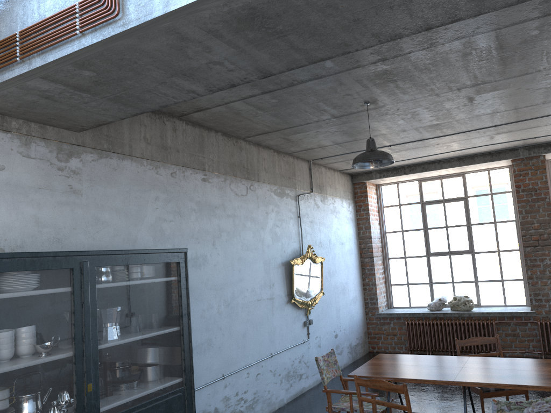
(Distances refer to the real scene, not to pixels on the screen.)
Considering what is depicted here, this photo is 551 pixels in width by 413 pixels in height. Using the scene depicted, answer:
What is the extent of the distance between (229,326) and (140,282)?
7.32 ft

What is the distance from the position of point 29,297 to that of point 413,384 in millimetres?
6202

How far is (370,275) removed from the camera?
34.2 feet

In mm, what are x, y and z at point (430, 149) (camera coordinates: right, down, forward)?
(2798, -1033, 8600)

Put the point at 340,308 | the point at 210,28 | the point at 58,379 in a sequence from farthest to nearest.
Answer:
the point at 340,308
the point at 58,379
the point at 210,28

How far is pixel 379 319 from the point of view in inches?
404

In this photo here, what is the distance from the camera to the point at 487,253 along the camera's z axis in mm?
9983

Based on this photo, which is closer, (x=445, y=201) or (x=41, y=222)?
(x=41, y=222)

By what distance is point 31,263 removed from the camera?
3244 mm

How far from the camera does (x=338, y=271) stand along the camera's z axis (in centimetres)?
939

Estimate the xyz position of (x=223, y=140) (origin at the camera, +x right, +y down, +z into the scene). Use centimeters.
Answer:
(-70, -90, 646)

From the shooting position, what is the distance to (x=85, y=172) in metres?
4.43

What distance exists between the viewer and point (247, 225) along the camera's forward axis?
22.1ft

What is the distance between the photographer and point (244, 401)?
20.2ft

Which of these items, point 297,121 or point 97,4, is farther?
point 297,121

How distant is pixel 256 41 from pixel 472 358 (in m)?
4.19

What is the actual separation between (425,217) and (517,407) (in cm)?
750

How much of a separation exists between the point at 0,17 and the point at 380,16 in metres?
2.52

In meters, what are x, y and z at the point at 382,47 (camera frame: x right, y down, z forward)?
(0.94, -1.39, 4.18)

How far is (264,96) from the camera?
205 inches

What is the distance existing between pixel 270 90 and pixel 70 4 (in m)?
2.46

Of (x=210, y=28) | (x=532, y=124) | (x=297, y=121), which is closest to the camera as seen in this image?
(x=210, y=28)
